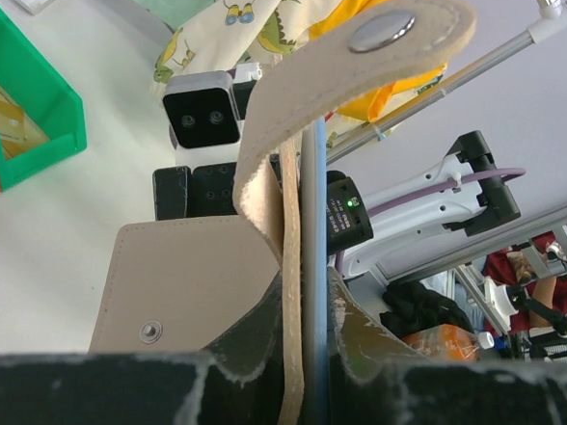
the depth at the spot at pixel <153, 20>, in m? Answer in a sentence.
The distance from the camera to the spot at pixel <153, 20> is 0.797 meters.
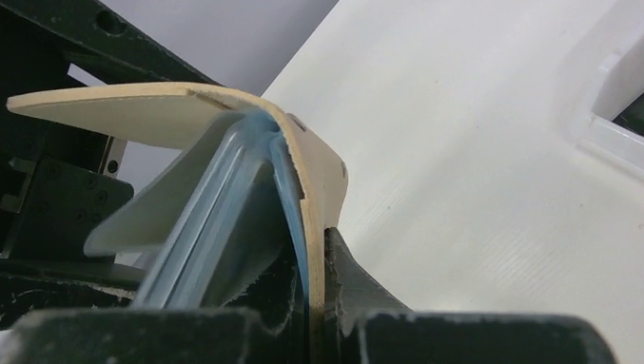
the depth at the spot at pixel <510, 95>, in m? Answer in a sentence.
The distance from the camera to the spot at pixel <510, 95> is 0.419 meters.
